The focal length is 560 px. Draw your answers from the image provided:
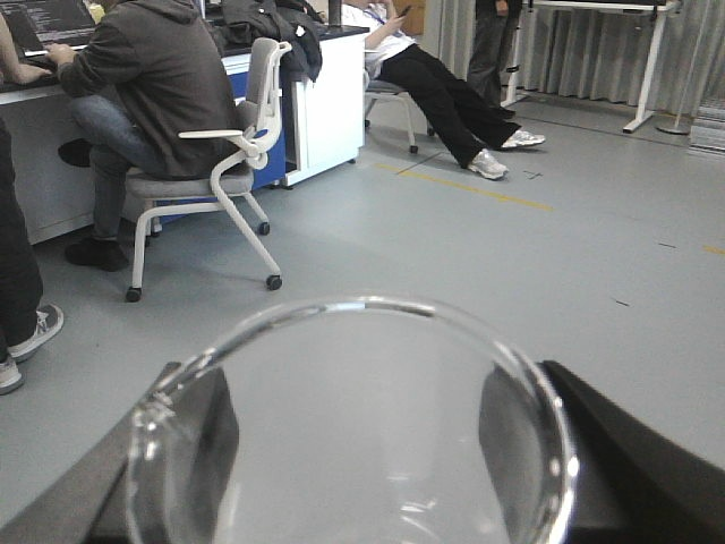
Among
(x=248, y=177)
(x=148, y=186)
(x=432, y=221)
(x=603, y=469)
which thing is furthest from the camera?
(x=432, y=221)

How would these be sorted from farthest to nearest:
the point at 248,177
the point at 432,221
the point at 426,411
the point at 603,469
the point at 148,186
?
the point at 432,221, the point at 248,177, the point at 148,186, the point at 426,411, the point at 603,469

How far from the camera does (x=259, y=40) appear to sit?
212.6cm

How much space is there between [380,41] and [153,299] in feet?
7.222

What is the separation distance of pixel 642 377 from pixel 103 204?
1.987 metres

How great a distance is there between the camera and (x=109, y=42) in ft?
5.698

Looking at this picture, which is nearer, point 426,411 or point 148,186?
point 426,411

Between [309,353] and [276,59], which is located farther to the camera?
[276,59]

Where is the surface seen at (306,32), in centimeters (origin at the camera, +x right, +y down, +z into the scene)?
(-25.2, -106.7, 271.4)

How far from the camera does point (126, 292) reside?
208.4cm

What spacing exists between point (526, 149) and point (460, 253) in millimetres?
1605

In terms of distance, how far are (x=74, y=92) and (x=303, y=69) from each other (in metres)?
1.217

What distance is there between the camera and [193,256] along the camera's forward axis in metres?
2.375

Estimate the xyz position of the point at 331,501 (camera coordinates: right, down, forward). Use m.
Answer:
(-0.005, 0.047, 0.108)

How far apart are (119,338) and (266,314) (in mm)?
1956

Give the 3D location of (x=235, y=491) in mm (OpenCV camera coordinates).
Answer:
(-23, 45, 107)

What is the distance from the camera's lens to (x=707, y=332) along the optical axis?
1929 millimetres

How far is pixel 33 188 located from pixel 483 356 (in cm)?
255.6

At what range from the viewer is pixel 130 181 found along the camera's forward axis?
1932 millimetres

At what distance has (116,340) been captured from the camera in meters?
1.871

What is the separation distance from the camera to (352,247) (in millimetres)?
2466

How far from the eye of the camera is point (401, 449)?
11.0cm

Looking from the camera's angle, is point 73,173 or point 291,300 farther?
point 73,173
